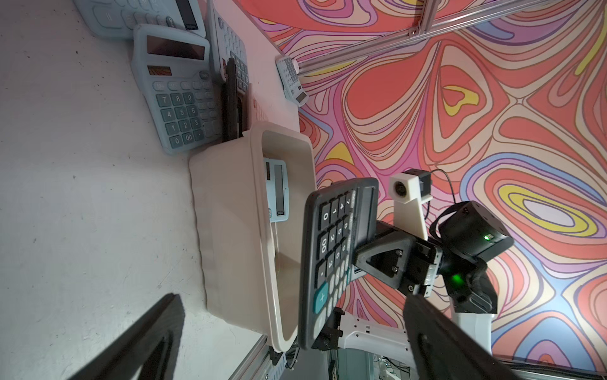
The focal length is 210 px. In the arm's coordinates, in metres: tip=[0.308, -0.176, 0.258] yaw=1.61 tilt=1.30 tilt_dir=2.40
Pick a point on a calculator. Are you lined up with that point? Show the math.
Calculator: pixel (169, 64)
Spot straight below the gripper: (40, 283)
Error right in the image ≈ 0.047 m
Error up in the image ≈ 0.250 m
Image right, in the arm's axes = (cos(yaw), sin(yaw)) = (cos(1.61), sin(1.61)) = (-0.039, 0.999)
Image up, in the arm's axes = (-sin(yaw), cos(yaw)) = (-0.999, -0.039)
Move = error right × image right + error up × image up = 0.047 × (-0.039, 0.999) + 0.250 × (-0.999, -0.039) = (-0.252, 0.037) m
Goal = tip + move = (0.308, -0.176) + (-0.252, 0.037) = (0.056, -0.139) m
Distance to move = √((-0.252)² + 0.037²) = 0.255 m
Lined up (within 0.02 m)? 0.255 ≥ 0.02, so no
